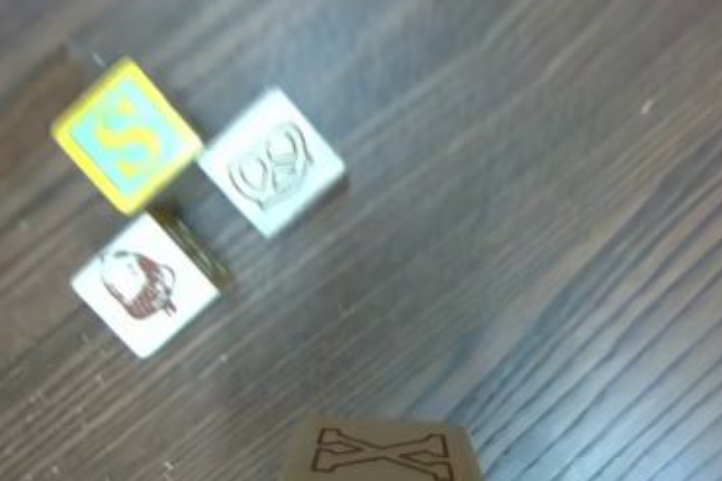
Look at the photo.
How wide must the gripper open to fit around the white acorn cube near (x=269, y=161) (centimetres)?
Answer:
approx. 3.0 centimetres
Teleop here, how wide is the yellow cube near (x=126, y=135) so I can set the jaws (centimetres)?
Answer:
approx. 3.1 centimetres
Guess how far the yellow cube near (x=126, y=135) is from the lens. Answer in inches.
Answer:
approx. 6.7 inches
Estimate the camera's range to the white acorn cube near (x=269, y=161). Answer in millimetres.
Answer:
approx. 172 millimetres
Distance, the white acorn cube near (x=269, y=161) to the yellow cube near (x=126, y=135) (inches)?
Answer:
approx. 1.5 inches
